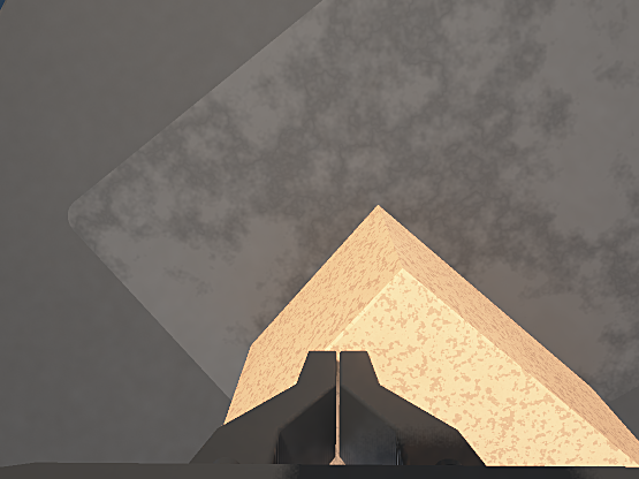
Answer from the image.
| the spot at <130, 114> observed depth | 7.9 in |
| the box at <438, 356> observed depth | 5.4 in |
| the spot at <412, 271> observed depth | 5.4 in |
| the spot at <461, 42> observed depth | 7.4 in |
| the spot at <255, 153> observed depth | 8.0 in |
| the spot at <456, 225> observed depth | 8.2 in |
